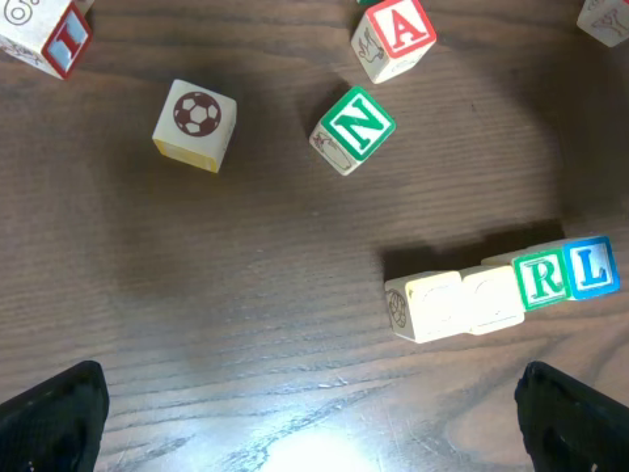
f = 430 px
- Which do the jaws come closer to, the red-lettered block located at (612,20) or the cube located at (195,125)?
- the cube
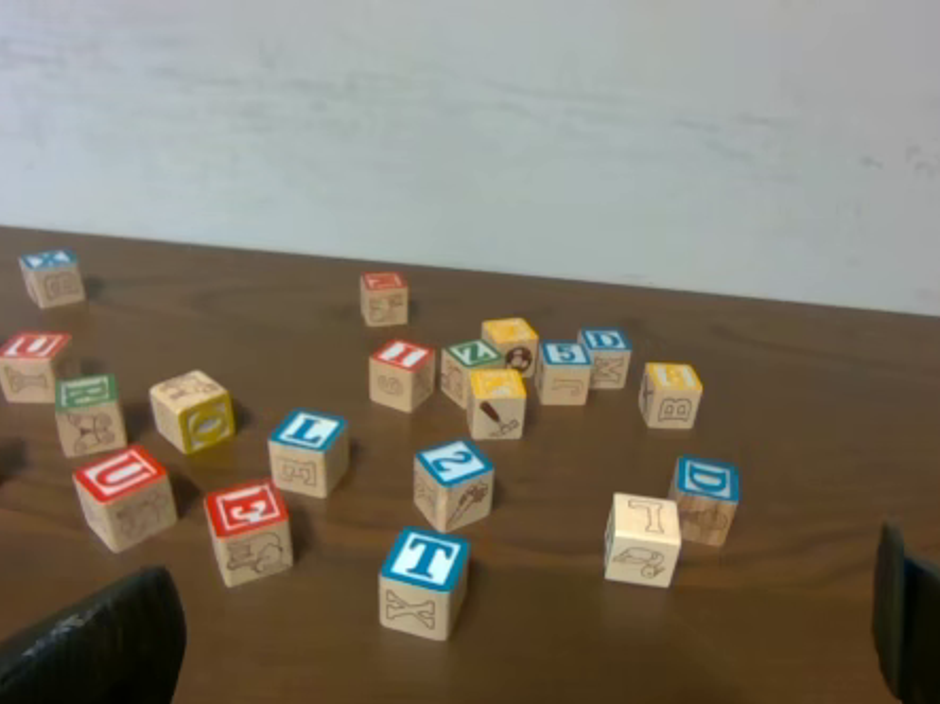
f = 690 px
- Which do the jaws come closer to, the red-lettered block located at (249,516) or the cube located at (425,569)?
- the cube
